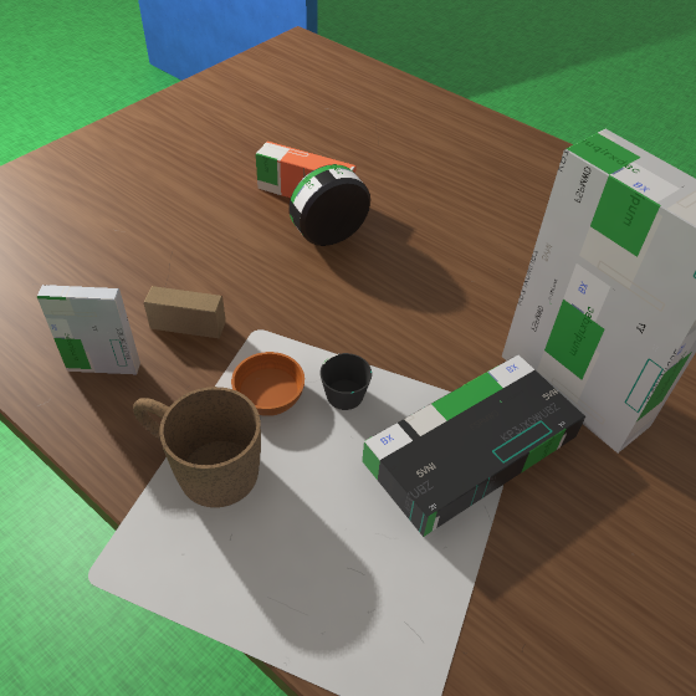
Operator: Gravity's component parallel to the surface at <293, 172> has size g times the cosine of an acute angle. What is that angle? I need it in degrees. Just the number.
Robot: 1
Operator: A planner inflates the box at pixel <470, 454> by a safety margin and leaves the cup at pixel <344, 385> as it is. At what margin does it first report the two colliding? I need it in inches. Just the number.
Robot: 1.7
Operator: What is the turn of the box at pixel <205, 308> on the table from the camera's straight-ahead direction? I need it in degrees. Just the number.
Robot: 83
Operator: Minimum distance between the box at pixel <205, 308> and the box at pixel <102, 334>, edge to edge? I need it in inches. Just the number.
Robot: 1.7
